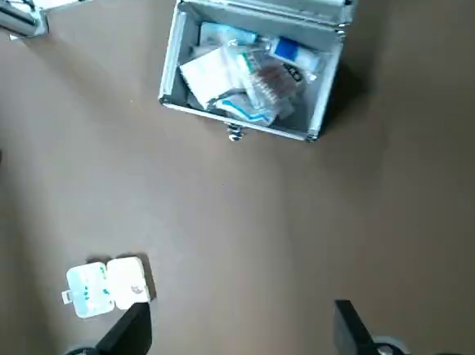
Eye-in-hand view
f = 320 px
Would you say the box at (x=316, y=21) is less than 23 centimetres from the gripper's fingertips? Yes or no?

No.

